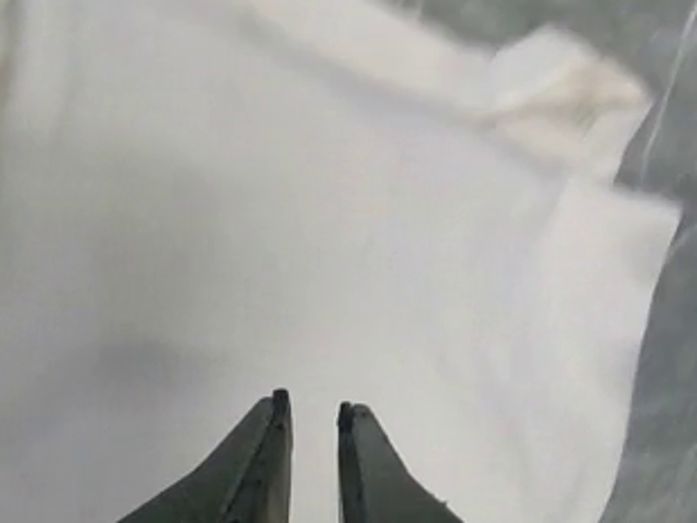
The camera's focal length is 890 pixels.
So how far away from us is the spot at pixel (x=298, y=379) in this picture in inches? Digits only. 10.5
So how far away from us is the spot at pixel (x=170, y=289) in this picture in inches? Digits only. 9.6
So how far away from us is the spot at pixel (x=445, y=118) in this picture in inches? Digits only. 11.9
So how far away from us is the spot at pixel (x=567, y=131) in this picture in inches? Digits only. 13.5
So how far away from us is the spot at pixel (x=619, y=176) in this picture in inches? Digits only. 14.7
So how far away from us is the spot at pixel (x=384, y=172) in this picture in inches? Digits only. 11.1
